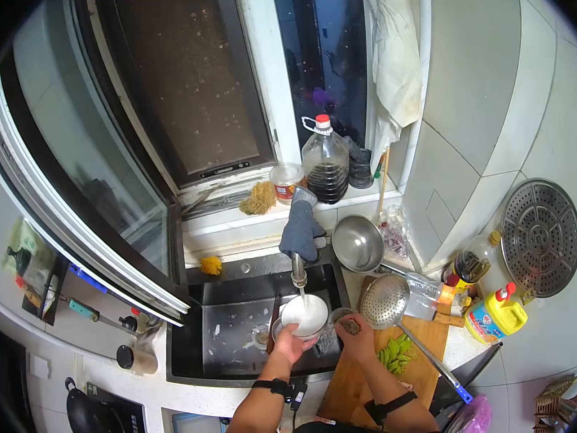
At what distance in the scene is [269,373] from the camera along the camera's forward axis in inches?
15.08

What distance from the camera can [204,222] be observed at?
729 millimetres

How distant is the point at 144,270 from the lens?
351 mm

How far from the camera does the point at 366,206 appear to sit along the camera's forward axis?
81.7cm

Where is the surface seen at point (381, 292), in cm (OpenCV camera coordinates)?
(26.0, 21.1, 55.2)

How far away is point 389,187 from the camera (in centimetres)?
69.8

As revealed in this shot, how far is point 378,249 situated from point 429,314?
10.62 inches

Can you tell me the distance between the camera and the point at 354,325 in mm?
413

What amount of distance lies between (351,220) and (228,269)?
18.40 inches

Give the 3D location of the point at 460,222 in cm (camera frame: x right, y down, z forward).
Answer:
(51.9, 1.2, 52.0)

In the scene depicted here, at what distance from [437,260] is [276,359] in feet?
1.827

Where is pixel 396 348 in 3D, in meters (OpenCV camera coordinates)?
(0.291, 0.355, 0.468)

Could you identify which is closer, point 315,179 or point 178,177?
point 315,179

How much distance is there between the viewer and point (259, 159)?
75.7cm

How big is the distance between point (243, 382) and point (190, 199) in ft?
2.140

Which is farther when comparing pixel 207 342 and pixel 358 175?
pixel 207 342

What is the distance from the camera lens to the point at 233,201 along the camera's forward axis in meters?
0.757

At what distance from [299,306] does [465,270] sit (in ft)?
1.627

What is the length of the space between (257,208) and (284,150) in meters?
0.198

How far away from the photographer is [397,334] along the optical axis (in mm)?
504
